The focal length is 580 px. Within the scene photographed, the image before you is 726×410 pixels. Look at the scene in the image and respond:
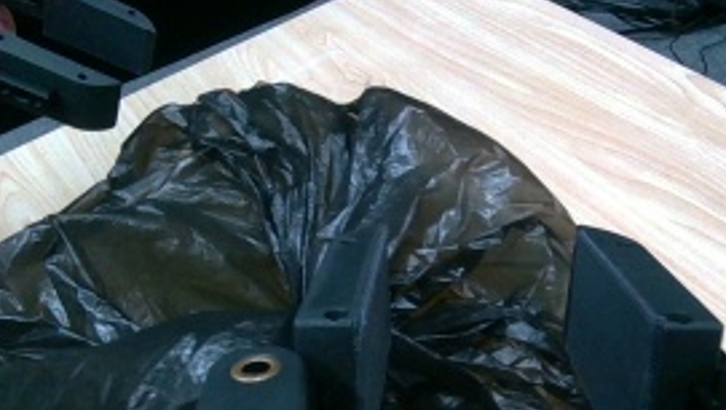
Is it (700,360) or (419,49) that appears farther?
(419,49)

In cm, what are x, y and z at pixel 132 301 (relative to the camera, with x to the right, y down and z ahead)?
(-7.3, 3.1, 19.2)

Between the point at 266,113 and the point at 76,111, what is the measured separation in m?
0.07

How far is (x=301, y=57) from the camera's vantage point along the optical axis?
54.4 centimetres

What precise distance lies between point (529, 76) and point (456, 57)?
67 millimetres

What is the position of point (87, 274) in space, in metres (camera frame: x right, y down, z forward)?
(-0.088, 0.023, 0.196)

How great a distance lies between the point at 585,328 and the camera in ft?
0.30

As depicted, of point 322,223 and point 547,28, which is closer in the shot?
point 322,223

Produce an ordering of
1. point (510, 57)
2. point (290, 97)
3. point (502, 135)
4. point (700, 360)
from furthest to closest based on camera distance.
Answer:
point (510, 57) → point (502, 135) → point (290, 97) → point (700, 360)

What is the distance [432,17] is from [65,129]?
1.106 feet

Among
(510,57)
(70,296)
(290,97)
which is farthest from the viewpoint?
(510,57)

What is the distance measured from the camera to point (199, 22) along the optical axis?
4.271 ft

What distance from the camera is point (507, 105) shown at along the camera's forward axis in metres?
0.46

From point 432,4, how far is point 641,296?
544mm

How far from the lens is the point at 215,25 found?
4.369 ft

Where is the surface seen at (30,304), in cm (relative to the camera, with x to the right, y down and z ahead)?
(-10.4, 3.2, 19.2)

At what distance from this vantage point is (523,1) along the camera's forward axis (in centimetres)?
55.6

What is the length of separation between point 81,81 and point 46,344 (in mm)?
85

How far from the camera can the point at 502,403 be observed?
0.14 meters

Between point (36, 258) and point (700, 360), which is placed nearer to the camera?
point (700, 360)

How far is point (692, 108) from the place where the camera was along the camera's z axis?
421mm

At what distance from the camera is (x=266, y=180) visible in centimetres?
21.9

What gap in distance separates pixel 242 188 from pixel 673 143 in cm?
32.4
